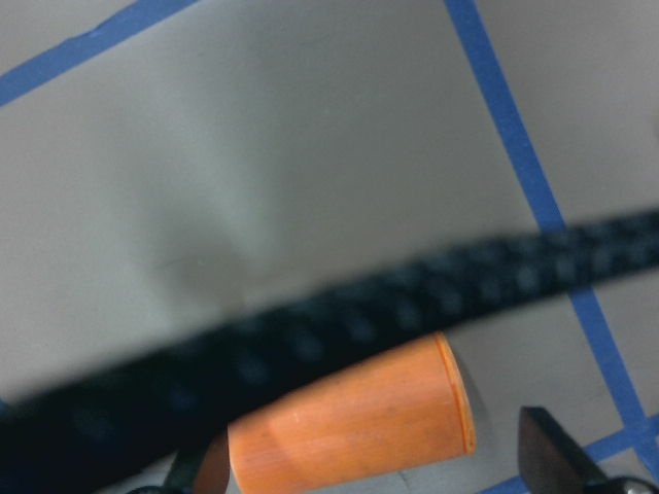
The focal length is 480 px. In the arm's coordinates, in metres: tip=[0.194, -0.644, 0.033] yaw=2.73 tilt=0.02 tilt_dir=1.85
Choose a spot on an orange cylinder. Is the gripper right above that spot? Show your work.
Orange cylinder: at (389, 414)
Where the gripper would land: (369, 420)
Error right in the image: about 0.006 m
Error up in the image: about 0.004 m
Image right, in the arm's axes = (cos(yaw), sin(yaw)) = (cos(2.73), sin(2.73)) = (-0.916, 0.400)
Image up, in the arm's axes = (-sin(yaw), cos(yaw)) = (-0.400, -0.916)
Move = error right * image right + error up * image up = 0.006 * (-0.916, 0.400) + 0.004 * (-0.400, -0.916) = (-0.007, -0.001) m
New position = tip + move = (0.194, -0.644) + (-0.007, -0.001) = (0.187, -0.645) m
Distance to move = sqrt((-0.007)^2 + (-0.001)^2) = 0.007 m
Lined up (within 0.02 m)? 0.007 < 0.02, so yes
